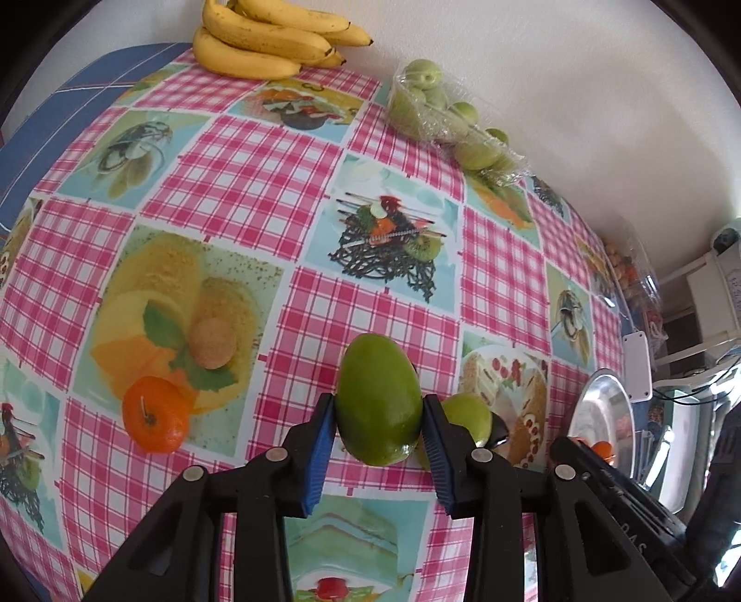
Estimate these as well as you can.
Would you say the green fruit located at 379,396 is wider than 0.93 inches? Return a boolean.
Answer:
True
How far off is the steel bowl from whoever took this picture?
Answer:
10.4 inches.
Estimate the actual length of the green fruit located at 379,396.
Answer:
2.1 inches.
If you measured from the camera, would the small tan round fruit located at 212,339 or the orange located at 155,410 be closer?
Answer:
The orange.
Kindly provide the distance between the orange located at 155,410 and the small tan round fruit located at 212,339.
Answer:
1.7 inches.
